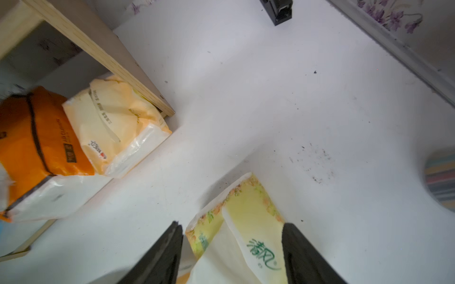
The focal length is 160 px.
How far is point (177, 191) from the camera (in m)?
0.229
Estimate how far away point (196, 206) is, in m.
0.217
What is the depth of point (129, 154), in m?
0.200
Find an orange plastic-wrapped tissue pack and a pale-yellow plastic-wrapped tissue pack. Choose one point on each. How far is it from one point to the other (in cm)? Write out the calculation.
Orange plastic-wrapped tissue pack: pixel (41, 153), depth ≈ 17.9 cm
Pale-yellow plastic-wrapped tissue pack: pixel (119, 125), depth ≈ 19.8 cm
Offset in the image plane ≈ 8.1 cm
Depth offset = 19.8 - 17.9 = 1.9 cm
Distance = √(offset in the image plane² + depth offset²) = √(8.1² + 1.9²) = 8.3 cm
